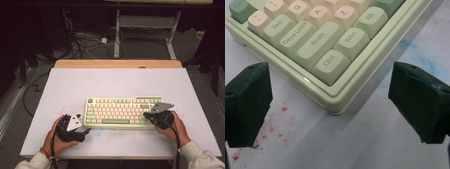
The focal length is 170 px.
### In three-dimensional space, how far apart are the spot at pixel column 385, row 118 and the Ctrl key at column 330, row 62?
Straight line: 0.054 meters.

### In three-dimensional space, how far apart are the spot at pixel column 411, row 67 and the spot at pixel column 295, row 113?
Straight line: 0.086 meters.

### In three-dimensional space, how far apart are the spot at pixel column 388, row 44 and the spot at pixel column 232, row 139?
Straight line: 0.114 meters.

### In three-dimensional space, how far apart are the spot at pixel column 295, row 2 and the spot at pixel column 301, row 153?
Straight line: 0.120 meters.

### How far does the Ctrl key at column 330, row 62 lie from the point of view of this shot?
It's roughly 0.113 meters from the lens.

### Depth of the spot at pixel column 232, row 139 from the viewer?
It's roughly 0.071 meters from the lens.

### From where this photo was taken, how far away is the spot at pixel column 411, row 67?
Roughly 0.096 meters.

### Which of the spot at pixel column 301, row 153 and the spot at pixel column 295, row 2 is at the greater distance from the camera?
The farther one is the spot at pixel column 295, row 2.

